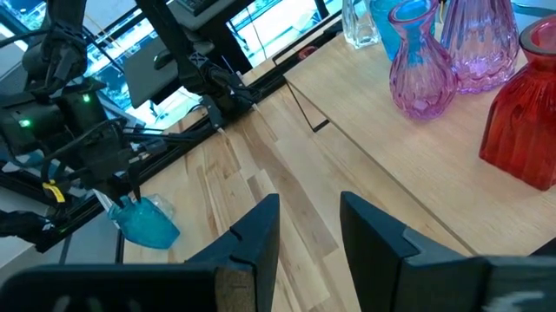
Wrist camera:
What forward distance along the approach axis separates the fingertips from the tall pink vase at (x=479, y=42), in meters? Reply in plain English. For the fingertips to be even with the tall pink vase at (x=479, y=42), the arm must advance 0.175 m.
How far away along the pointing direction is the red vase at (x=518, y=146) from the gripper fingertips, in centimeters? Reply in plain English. The approach-axis offset between the TCP and the red vase at (x=518, y=146) is 9.3 cm.
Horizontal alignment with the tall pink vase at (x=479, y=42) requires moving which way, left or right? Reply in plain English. From the hand's current position, the tall pink vase at (x=479, y=42) is to the right.
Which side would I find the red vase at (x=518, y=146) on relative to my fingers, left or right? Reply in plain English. From the hand's current position, the red vase at (x=518, y=146) is to the right.
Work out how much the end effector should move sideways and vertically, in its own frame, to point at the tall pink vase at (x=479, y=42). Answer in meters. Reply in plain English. The sideways and vertical offset from the gripper's axis to the tall pink vase at (x=479, y=42) is 0.165 m right and 0.064 m up.
